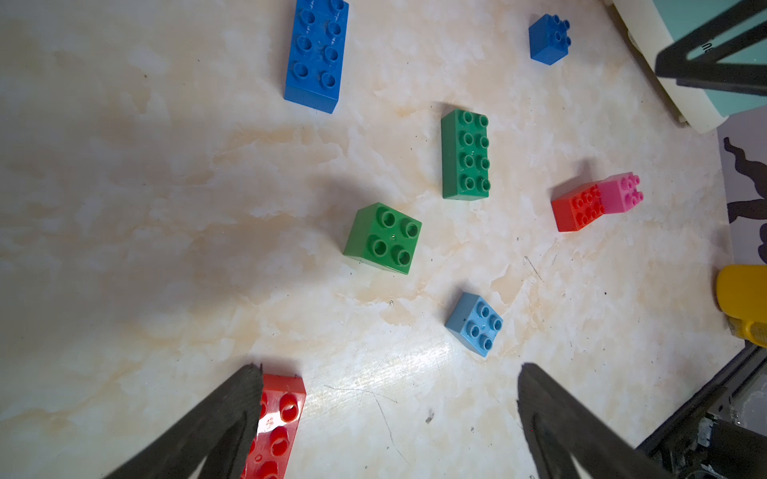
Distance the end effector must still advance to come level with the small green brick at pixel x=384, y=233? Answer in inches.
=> Around 2.9 inches.
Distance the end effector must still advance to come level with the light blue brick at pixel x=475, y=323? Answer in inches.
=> Around 3.4 inches.
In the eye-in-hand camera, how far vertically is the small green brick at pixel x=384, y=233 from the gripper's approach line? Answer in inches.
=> 0.7 inches up.
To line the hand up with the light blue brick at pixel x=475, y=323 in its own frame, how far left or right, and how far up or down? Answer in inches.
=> 2.6 inches to the right, 2.3 inches down.
